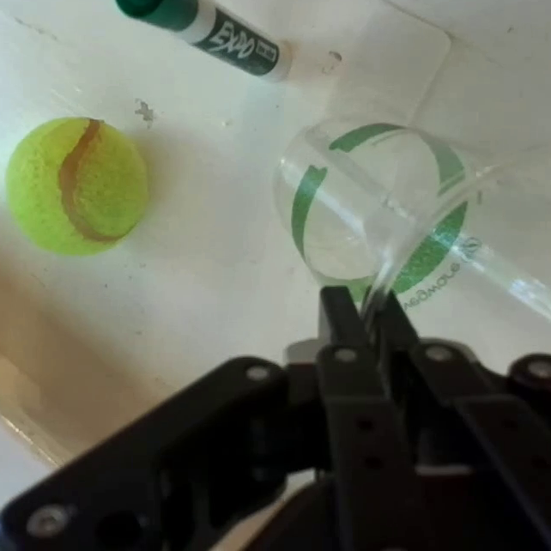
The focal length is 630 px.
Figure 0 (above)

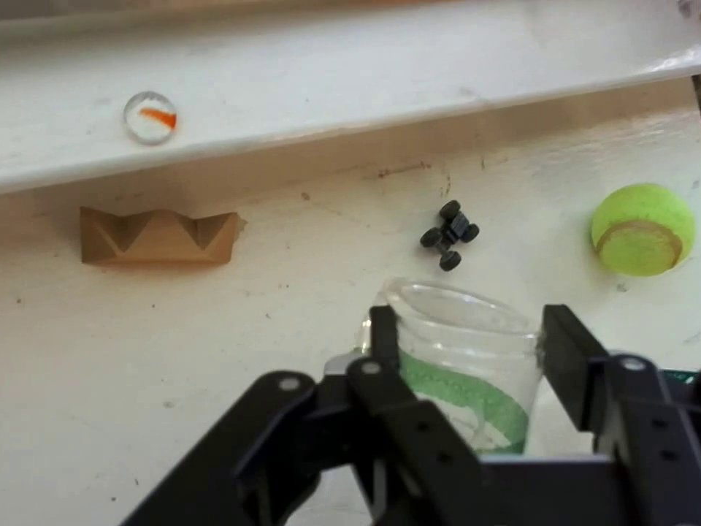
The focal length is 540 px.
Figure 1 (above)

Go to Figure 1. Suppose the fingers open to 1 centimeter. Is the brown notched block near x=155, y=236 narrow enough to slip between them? No.
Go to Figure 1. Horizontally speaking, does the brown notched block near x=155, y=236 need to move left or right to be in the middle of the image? Right.
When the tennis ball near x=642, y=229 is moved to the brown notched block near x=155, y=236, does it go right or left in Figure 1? Left.
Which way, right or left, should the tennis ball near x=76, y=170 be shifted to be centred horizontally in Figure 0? Right.
